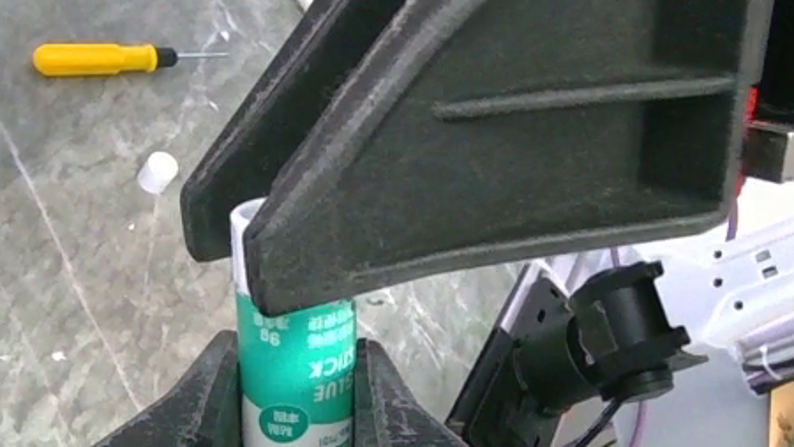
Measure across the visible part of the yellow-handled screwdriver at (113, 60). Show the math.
Physical size ≈ 10.9 cm
Endpoints: (32, 60), (187, 60)
Size in pixels = 187 − 32 = 155 px
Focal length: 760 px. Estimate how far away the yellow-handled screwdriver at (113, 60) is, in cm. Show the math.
Distance from the camera = focal length × physical size ÷ size in pixels = 760 × 10.9 ÷ 155 = 53.4 cm
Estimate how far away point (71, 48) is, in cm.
49.2
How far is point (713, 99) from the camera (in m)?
0.120
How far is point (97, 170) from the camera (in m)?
0.484
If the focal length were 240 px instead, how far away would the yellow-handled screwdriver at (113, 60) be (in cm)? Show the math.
Distance from the camera = focal length × physical size ÷ size in pixels = 240 × 10.9 ÷ 155 = 16.9 cm
